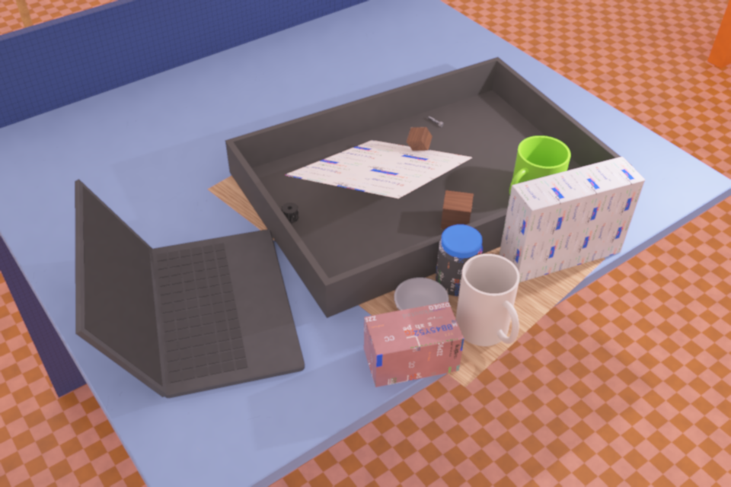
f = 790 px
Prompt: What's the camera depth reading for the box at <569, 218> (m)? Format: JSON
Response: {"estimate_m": 1.22}

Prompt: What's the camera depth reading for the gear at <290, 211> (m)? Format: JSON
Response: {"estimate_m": 1.36}

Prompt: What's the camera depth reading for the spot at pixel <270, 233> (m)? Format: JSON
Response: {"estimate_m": 1.34}

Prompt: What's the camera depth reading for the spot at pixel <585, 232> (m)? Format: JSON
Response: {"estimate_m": 1.26}

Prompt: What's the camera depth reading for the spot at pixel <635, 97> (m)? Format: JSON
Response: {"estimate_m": 3.14}

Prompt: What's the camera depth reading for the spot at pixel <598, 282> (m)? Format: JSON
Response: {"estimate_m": 2.43}

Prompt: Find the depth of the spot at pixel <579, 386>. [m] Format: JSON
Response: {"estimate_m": 2.15}

